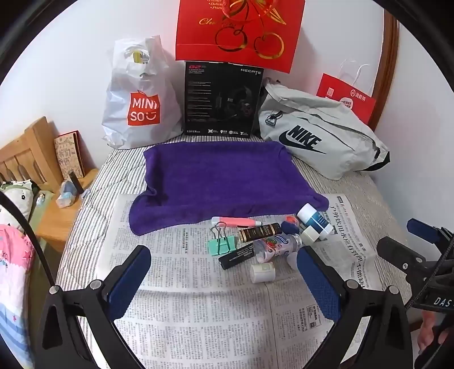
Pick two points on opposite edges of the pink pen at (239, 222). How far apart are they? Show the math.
Physical size ≈ 9.1 cm
Edge pixels: (211, 221), (261, 223)
Apparent size = sqrt((261 - 211)^2 + (223 - 221)^2) = 50 px
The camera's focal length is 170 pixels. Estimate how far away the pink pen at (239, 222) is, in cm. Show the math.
Distance from the camera = focal length * physical size / apparent size = 170 * 9.1 / 50 = 30.9 cm
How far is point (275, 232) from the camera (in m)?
0.299
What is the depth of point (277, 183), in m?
0.394
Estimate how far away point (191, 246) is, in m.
0.276
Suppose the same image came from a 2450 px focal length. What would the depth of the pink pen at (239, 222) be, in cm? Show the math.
Distance from the camera = focal length * physical size / apparent size = 2450 * 9.1 / 50 = 445.9 cm
